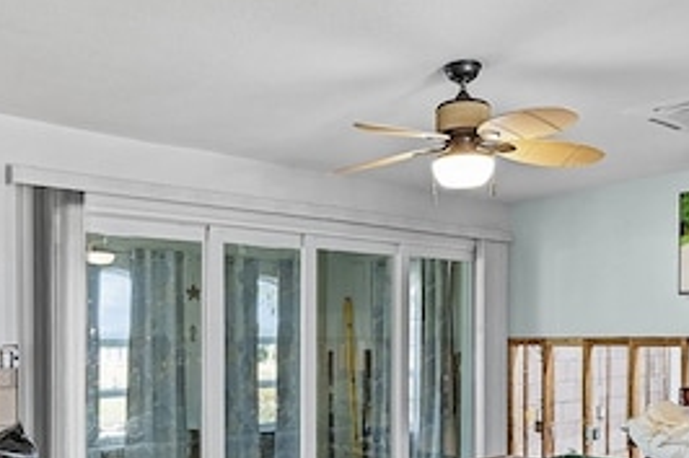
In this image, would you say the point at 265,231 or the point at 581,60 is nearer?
the point at 581,60

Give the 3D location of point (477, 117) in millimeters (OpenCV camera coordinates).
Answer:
(577, -453, 3269)

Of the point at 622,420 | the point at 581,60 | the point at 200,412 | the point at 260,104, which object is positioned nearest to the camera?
the point at 581,60

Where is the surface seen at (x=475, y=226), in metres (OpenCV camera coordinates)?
(1.13, 0.01, 6.40)

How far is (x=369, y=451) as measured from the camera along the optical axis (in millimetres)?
5818

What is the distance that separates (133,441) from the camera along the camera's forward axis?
183 inches

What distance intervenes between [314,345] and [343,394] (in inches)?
22.5

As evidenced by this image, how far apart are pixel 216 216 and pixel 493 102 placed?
1.98m

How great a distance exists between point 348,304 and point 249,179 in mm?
1272

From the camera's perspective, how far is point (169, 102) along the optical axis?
13.2ft

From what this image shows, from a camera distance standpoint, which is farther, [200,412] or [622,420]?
[622,420]

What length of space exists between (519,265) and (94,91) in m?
4.03

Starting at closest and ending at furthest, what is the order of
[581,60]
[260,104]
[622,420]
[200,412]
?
[581,60]
[260,104]
[200,412]
[622,420]

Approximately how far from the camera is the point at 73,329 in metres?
4.26

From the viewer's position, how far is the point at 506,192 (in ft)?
20.4

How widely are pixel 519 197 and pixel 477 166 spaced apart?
3174 mm

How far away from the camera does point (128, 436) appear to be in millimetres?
4641

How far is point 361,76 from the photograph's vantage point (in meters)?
3.61

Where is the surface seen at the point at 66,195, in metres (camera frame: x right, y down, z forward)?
(-1.57, -0.16, 4.39)

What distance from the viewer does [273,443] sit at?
521cm

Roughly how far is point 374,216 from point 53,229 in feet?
7.65

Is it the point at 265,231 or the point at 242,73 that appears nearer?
the point at 242,73

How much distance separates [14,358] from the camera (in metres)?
4.08
